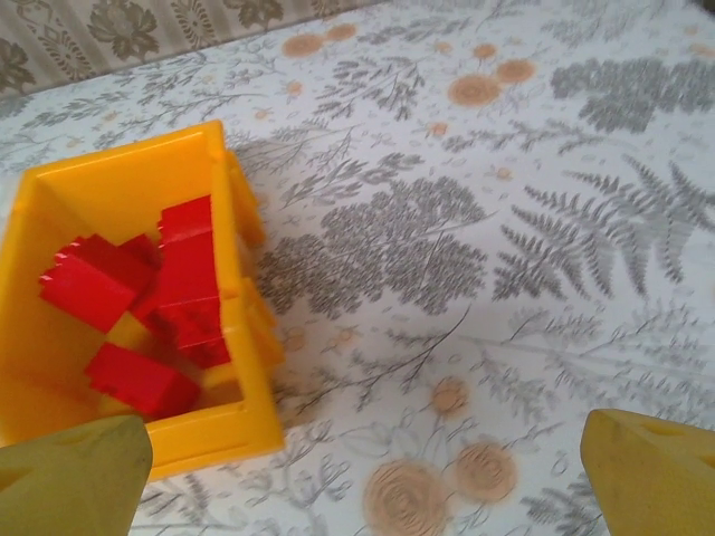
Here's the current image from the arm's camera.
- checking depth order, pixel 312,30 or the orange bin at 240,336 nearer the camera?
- the orange bin at 240,336
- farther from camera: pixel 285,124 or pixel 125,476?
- pixel 285,124
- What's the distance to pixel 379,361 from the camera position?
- 244 mm
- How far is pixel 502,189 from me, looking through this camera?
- 297 mm
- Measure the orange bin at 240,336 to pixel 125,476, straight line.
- 97 mm
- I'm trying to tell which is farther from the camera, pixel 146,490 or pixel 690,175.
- pixel 690,175
